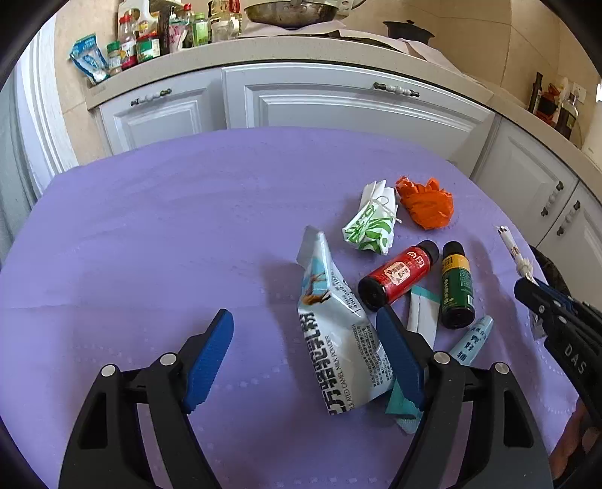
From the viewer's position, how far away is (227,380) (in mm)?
104

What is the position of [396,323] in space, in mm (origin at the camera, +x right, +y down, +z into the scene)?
(41, 31, 94)

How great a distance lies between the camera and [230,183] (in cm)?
21.9

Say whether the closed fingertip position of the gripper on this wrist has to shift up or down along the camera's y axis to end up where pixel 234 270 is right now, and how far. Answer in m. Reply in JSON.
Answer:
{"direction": "up", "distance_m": 0.023}

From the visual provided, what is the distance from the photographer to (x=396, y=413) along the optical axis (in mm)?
84

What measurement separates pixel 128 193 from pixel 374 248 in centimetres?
27.2

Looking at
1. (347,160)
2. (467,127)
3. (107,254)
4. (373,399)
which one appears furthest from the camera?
(467,127)

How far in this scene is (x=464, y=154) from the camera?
1.847ft

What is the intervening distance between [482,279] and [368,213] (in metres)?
0.12

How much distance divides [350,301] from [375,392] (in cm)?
4.9

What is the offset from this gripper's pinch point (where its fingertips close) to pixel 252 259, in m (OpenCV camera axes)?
(-0.036, -0.030, 0.028)

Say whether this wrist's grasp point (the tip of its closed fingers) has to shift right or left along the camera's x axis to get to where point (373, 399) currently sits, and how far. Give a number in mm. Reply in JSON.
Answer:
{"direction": "right", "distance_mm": 36}

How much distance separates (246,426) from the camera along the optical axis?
8.8 cm

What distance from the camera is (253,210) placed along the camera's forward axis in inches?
7.57

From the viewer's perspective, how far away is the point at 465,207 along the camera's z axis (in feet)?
0.71

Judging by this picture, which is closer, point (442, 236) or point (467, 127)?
point (442, 236)

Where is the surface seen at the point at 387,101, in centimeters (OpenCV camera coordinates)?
(20.2, -36.7, 44.5)

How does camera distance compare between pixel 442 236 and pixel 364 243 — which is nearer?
pixel 364 243

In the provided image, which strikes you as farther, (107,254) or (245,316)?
(107,254)

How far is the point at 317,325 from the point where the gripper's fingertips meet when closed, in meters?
0.02

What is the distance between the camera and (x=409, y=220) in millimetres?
191

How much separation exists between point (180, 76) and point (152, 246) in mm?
487

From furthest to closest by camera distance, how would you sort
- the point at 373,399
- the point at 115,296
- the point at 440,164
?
the point at 440,164 > the point at 115,296 > the point at 373,399

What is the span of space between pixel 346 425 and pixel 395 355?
4.7 cm

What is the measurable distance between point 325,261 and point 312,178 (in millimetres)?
137

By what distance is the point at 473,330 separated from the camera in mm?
112

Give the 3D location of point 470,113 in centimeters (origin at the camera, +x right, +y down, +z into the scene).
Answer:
(48.5, -40.6, 44.9)
